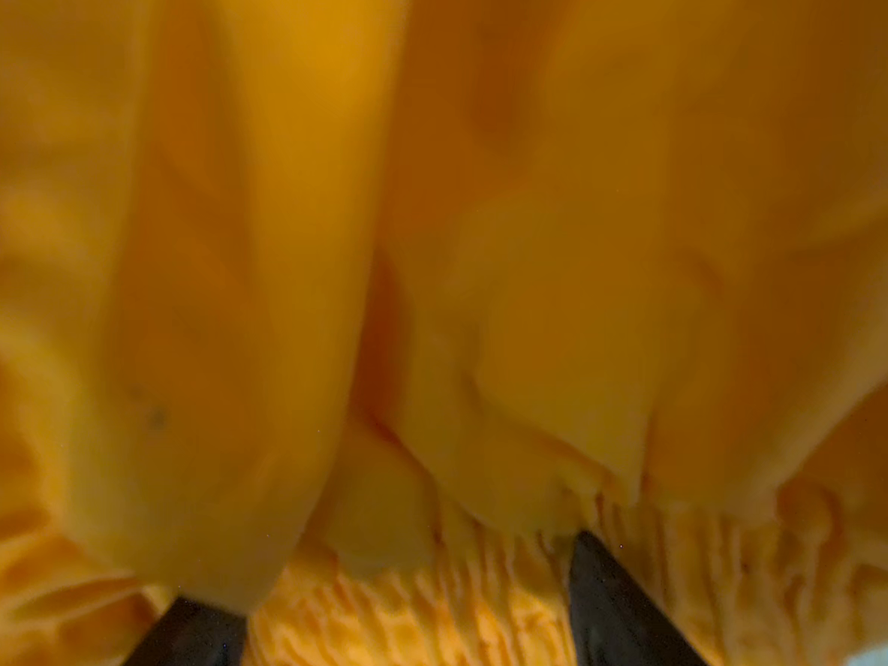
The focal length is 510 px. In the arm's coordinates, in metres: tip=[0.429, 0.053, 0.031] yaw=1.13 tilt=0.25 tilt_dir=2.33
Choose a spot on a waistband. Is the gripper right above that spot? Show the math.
Waistband: pixel (409, 639)
Spot straight below the gripper: (391, 559)
Error right in the picture ≈ 0.002 m
Error up in the picture ≈ -0.017 m
Picture right, in the arm's axes = (cos(yaw), sin(yaw)) = (cos(1.13), sin(1.13)) = (0.427, 0.904)
Picture up, in the arm's axes = (-sin(yaw), cos(yaw)) = (-0.904, 0.427)
Move = error right × picture right + error up × picture up = 0.002 × (0.427, 0.904) + (-0.017) × (-0.904, 0.427) = (0.016, -0.005) m
Target = tip + move = (0.429, 0.053) + (0.016, -0.005) = (0.445, 0.048) m
Distance to move = √(0.016² + (-0.005)²) = 0.017 m
Lined up (within 0.02 m)? 0.017 < 0.02, so yes
